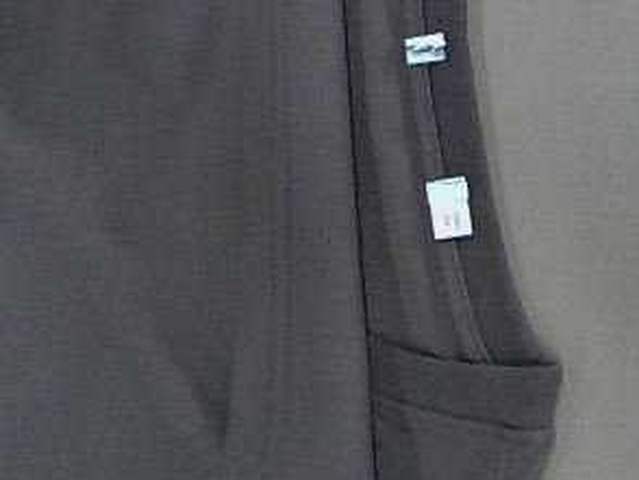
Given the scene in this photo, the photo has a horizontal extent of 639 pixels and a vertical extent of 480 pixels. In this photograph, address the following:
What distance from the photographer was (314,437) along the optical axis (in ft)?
1.113

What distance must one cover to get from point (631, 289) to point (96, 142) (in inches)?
8.02

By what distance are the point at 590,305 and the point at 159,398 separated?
6.13 inches

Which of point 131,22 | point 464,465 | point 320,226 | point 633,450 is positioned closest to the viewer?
point 633,450

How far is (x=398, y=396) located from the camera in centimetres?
32.8

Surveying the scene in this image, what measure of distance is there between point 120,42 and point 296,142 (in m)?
0.088

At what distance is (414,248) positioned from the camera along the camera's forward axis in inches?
12.82

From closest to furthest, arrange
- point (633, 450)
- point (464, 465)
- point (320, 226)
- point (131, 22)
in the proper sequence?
point (633, 450)
point (464, 465)
point (320, 226)
point (131, 22)

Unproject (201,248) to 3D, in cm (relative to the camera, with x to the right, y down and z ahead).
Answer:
(-4.2, 0.3, 36.2)

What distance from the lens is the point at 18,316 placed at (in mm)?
396

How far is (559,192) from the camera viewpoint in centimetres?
30.9

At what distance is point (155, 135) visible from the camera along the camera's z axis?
0.372 meters

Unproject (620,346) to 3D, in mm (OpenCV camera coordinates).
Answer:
(90, 32, 299)

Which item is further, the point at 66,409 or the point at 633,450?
the point at 66,409

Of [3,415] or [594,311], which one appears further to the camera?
[3,415]

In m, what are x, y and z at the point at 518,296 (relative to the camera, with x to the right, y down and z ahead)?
(0.062, 0.018, 0.313)

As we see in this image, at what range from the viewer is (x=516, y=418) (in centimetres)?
30.9

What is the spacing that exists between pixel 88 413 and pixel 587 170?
200 millimetres

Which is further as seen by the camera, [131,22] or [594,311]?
[131,22]

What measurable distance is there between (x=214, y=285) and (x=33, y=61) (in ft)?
0.399

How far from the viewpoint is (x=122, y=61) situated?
381 mm

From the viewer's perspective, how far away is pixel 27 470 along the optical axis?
0.389 m

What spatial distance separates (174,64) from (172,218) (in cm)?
5.7
